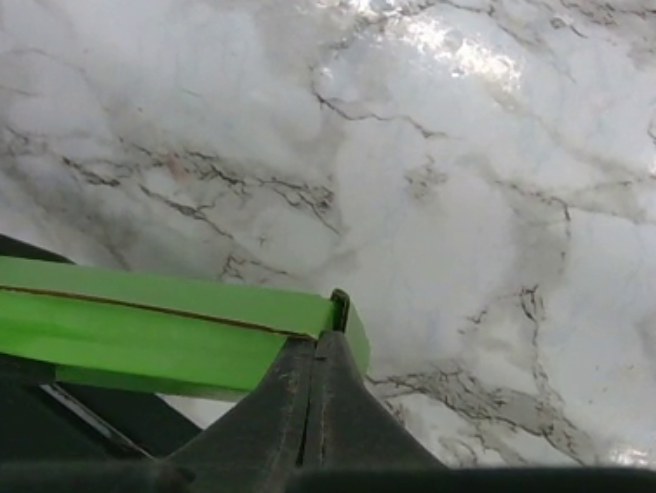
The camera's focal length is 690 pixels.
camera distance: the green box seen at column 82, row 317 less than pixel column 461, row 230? Yep.
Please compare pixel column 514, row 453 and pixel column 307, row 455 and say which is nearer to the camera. Pixel column 307, row 455.
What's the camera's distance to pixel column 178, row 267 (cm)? 29.4 cm.
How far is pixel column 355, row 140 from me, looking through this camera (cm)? 26.8 cm.
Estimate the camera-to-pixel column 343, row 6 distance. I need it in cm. 26.5 cm.
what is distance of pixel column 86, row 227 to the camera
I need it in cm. 30.6 cm.
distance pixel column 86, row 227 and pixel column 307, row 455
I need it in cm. 24.8 cm.
